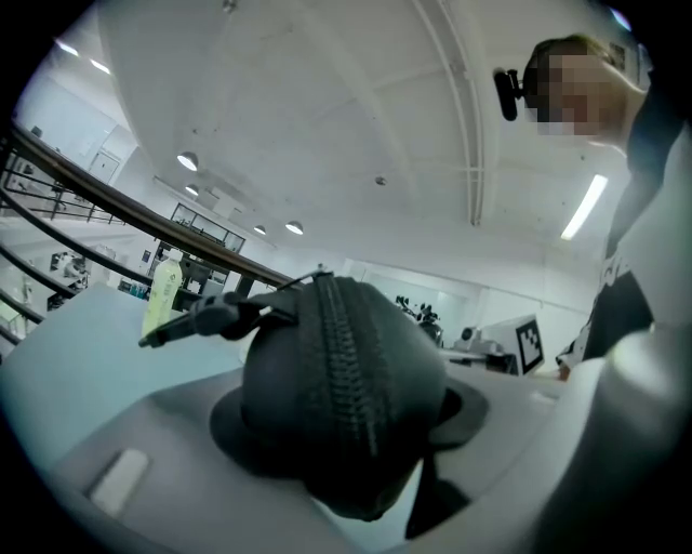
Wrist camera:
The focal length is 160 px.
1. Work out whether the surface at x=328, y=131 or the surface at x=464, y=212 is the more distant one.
The more distant is the surface at x=464, y=212.
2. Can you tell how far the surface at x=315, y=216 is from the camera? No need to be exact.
It's roughly 5.6 m from the lens.
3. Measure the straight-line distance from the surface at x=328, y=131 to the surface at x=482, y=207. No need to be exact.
~3.2 m
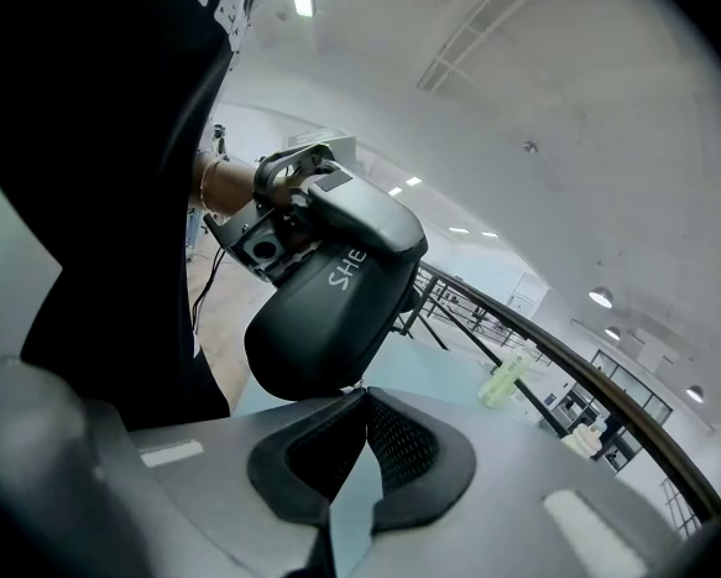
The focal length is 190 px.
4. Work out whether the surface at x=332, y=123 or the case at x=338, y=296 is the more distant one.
The more distant is the surface at x=332, y=123.
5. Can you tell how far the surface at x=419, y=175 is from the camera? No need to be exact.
It's roughly 2.7 m from the lens.
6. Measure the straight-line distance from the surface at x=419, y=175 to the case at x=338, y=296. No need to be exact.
~3.3 m
